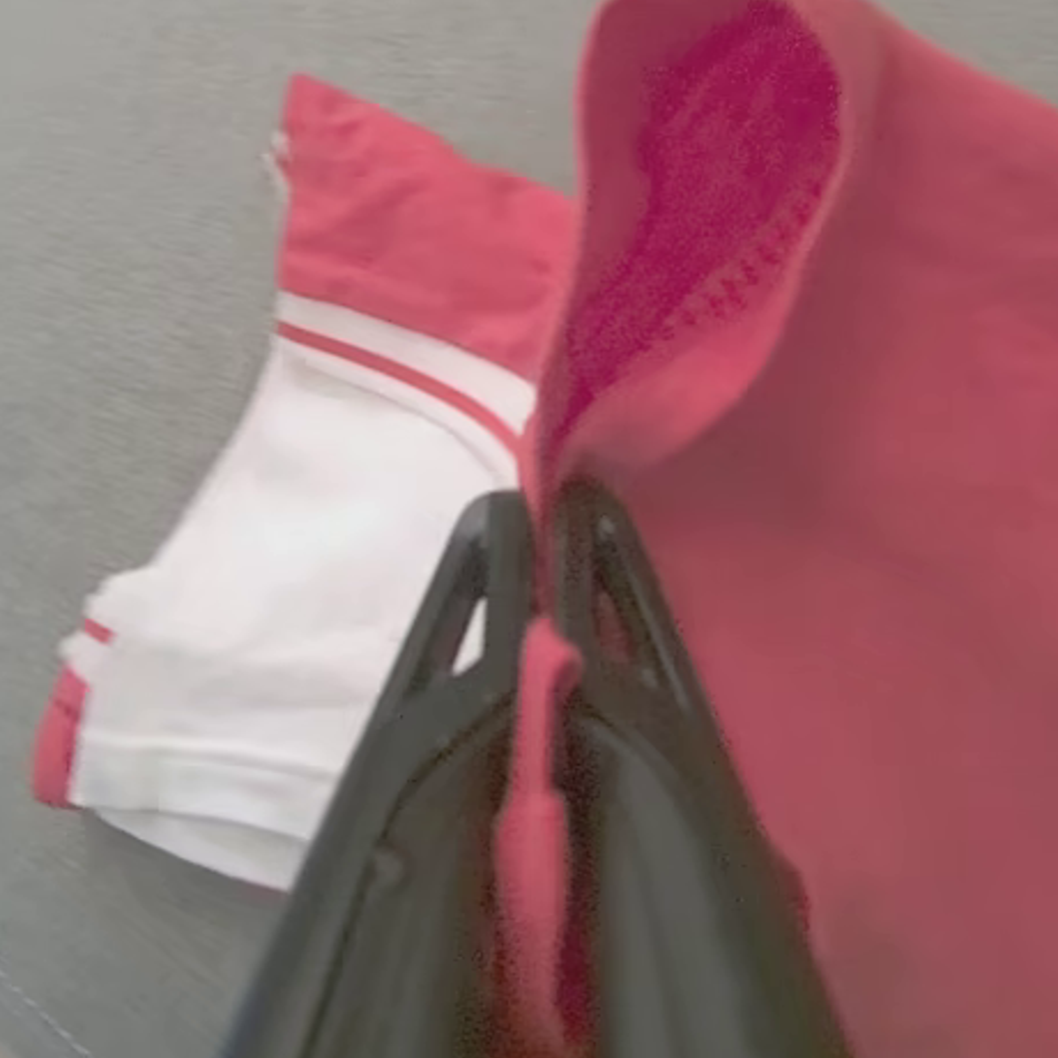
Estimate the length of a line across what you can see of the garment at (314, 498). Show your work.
True span ~ 16.6 cm
Edges: (172, 850), (454, 155)
Span in the image = sqrt((454 - 172)**2 + (850 - 155)**2) = 750 px
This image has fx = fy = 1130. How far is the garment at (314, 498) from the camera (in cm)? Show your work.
Depth = focal length * true span / span in the image = 1130 * 16.6 / 750 = 25.0 cm
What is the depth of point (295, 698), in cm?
22.7
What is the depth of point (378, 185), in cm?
26.6
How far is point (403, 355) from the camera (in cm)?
25.1
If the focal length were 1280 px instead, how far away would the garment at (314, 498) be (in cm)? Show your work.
Depth = focal length * true span / span in the image = 1280 * 16.6 / 750 = 28.3 cm
